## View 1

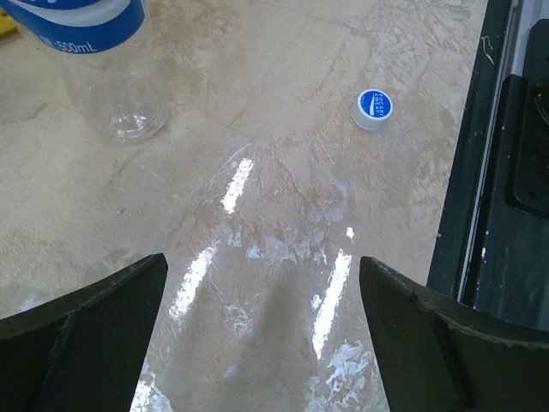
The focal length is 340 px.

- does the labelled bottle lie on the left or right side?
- Left.
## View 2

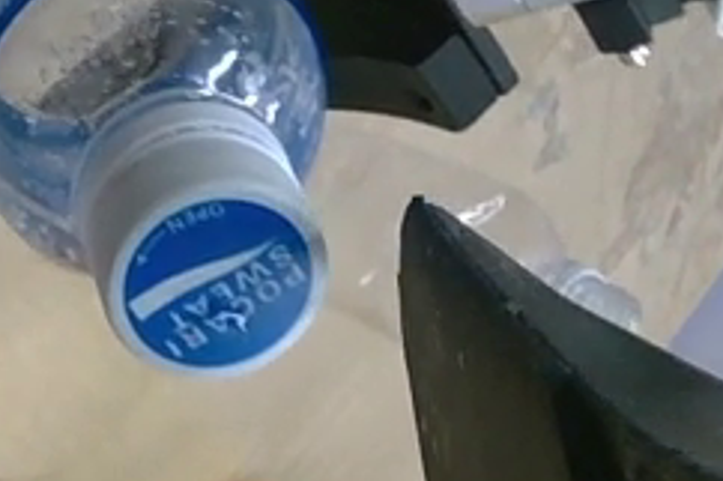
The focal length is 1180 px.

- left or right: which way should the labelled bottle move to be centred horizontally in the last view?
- Right.
